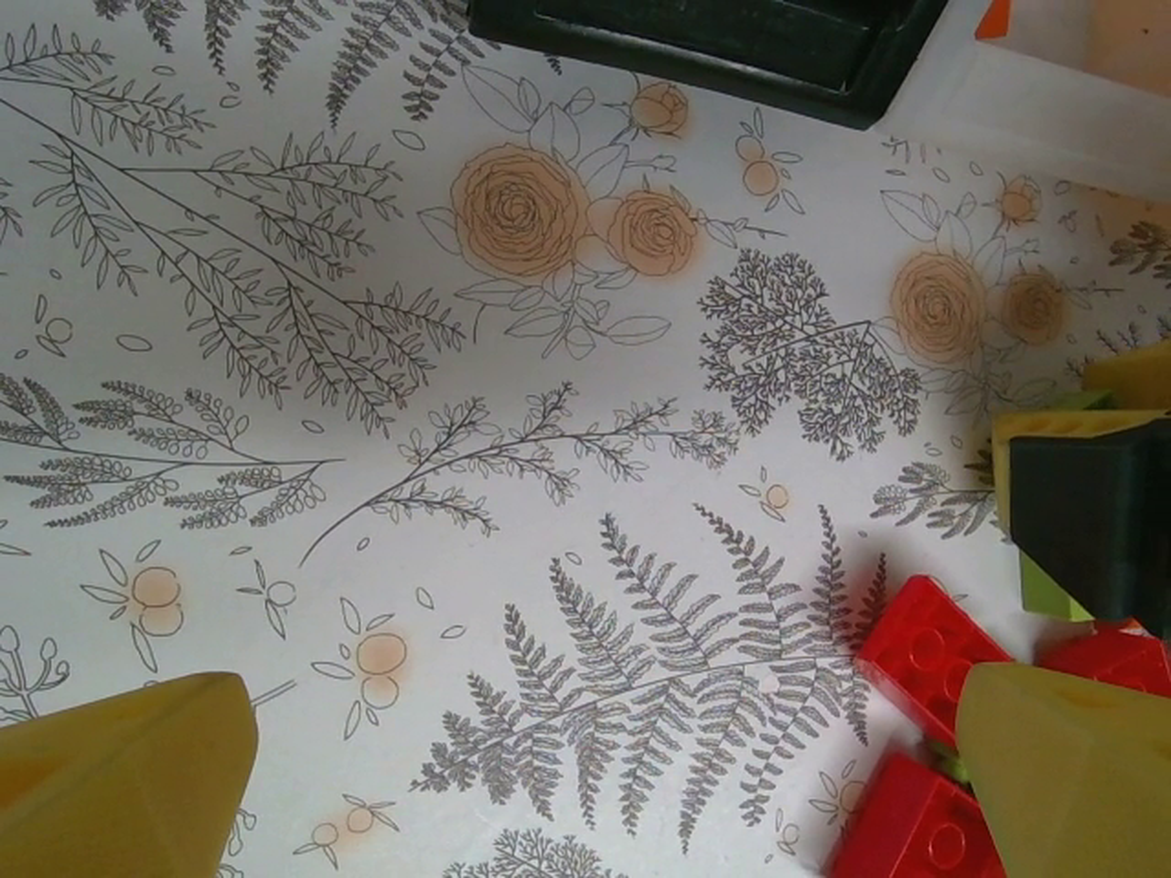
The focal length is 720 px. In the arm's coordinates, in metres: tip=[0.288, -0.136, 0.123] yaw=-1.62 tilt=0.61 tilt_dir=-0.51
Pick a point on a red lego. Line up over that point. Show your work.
Red lego: at (1117, 657)
Where the gripper would land: (486, 598)
Gap right in the image ~ 0.206 m
Gap up in the image ~ -0.028 m
Image right, in the arm's axes = (cos(yaw), sin(yaw)) = (cos(-1.62), sin(-1.62)) = (-0.049, -0.999)
Image up, in the arm's axes = (-sin(yaw), cos(yaw)) = (0.999, -0.049)
Move = gap right * image right + gap up * image up = 0.206 * (-0.049, -0.999) + (-0.028) * (0.999, -0.049) = (-0.038, -0.204) m
Goal = tip + move = (0.288, -0.136) + (-0.038, -0.204) = (0.250, -0.340) m
Length of the move = sqrt((-0.038)**2 + (-0.204)**2) = 0.208 m
Lined up already (within 0.02 m)? 0.208 >= 0.02, so no
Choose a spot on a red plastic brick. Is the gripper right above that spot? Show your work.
Red plastic brick: at (924, 644)
Where the gripper would land: (486, 598)
Gap right in the image ~ 0.127 m
Gap up in the image ~ -0.018 m
Image right, in the arm's axes = (cos(yaw), sin(yaw)) = (cos(-1.62), sin(-1.62)) = (-0.049, -0.999)
Image up, in the arm's axes = (-sin(yaw), cos(yaw)) = (0.999, -0.049)
Move = gap right * image right + gap up * image up = 0.127 * (-0.049, -0.999) + (-0.018) * (0.999, -0.049) = (-0.024, -0.126) m
Goal = tip + move = (0.288, -0.136) + (-0.024, -0.126) = (0.264, -0.262) m
Length of the move = sqrt((-0.024)**2 + (-0.126)**2) = 0.128 m
Lined up (within 0.02 m)? 0.128 >= 0.02, so no
